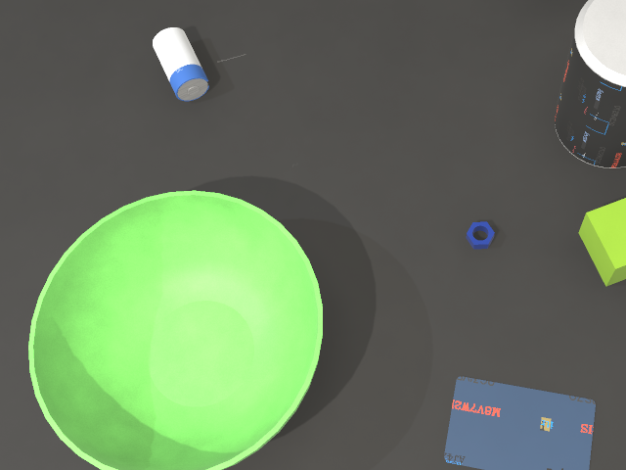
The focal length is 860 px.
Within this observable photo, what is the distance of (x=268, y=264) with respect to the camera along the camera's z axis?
56.2 cm

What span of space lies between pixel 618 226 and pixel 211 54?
325 millimetres

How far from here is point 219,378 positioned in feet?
1.838

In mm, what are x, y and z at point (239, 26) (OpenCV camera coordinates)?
(-57, -160, 667)

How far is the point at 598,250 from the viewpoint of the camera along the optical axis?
54.0 centimetres

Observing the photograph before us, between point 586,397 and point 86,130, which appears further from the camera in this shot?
point 86,130

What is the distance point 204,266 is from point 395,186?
0.142m

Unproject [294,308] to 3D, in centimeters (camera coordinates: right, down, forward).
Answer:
(-1.1, 4.7, 55.0)

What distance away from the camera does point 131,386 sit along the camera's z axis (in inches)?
22.18

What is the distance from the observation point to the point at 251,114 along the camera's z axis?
0.636 metres

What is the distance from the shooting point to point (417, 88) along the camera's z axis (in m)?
0.625

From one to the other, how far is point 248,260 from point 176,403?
102mm

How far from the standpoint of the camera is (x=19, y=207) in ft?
2.078

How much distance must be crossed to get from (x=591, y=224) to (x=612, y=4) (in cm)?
13.3

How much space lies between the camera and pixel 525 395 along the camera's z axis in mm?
532

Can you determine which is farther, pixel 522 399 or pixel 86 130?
pixel 86 130

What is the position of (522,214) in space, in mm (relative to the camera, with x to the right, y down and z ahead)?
(141, -14, 577)

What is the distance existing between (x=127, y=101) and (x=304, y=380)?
27.1cm

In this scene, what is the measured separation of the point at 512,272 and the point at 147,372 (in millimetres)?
247

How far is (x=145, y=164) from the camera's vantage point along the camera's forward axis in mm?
633
